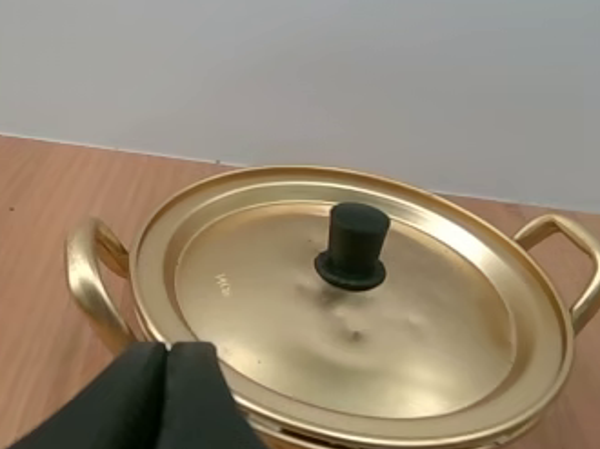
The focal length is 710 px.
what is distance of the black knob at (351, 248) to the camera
About 10.2 in.
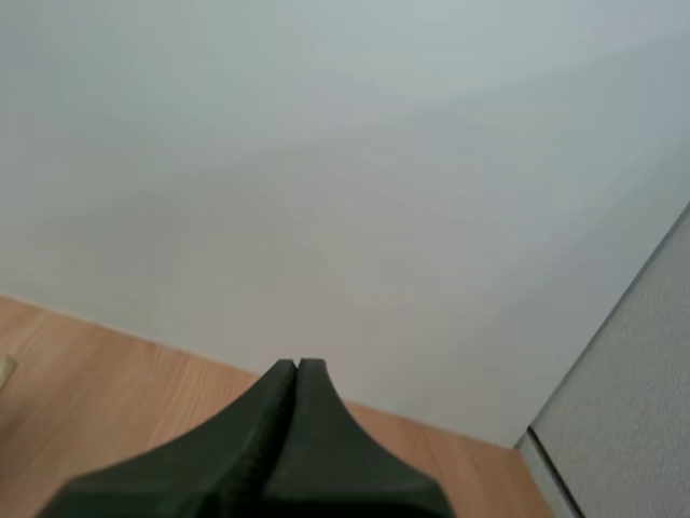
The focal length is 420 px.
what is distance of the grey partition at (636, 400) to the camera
About 18.4 in.
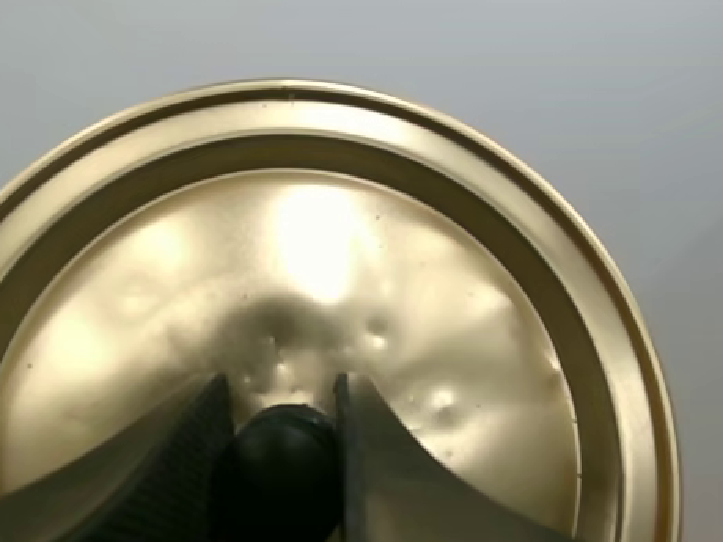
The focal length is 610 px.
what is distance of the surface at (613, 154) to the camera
About 19.6 in.
